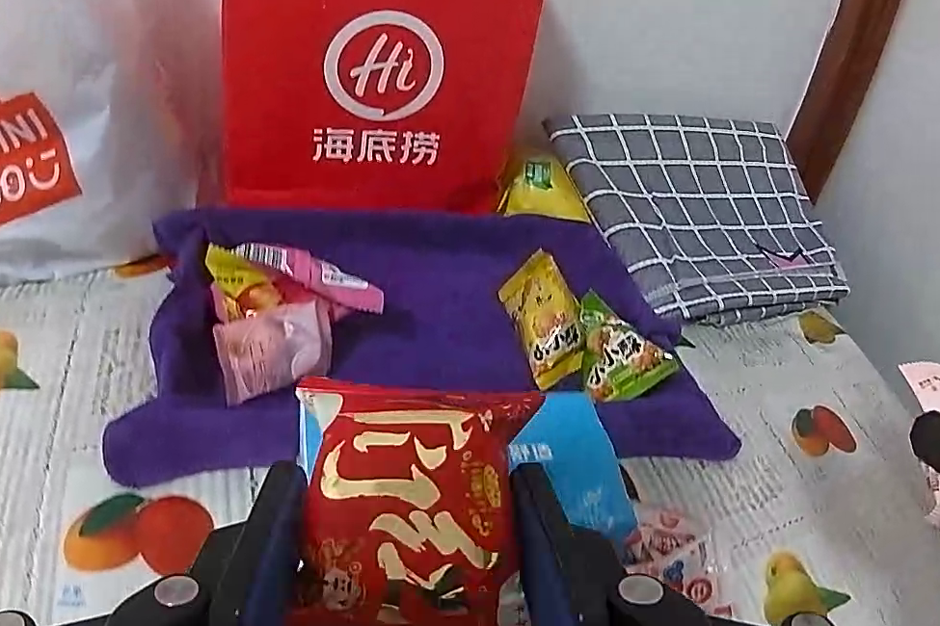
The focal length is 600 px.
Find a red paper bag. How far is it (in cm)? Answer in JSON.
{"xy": [380, 30], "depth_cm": 36.6}
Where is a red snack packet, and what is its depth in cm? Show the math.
Position in the image: (407, 508)
Edges: (302, 528), (516, 542)
Apparent span = √((516 - 302)² + (542 - 528)²) = 214 px
Real span ≈ 3.8 cm
Depth = focal length · real span / apparent span = 600 · 3.8 / 214 = 10.7 cm
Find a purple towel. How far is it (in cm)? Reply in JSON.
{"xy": [440, 270], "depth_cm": 46.6}
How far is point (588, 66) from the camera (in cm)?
52.8
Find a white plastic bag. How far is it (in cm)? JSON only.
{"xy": [27, 139], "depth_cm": 32.5}
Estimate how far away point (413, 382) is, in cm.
37.6
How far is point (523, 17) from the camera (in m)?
0.378
